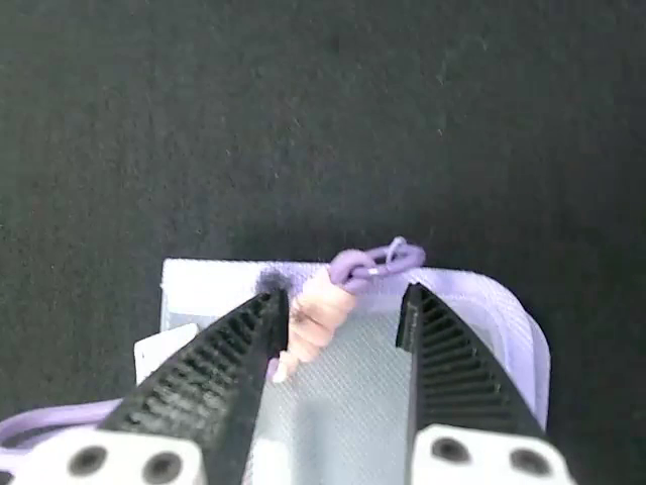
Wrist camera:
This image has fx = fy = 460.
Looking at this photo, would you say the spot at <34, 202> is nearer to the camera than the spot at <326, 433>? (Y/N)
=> N
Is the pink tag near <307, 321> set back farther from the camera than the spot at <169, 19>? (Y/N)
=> N
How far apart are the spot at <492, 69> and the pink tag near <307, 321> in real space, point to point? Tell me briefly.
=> About 4 inches, straight-line.
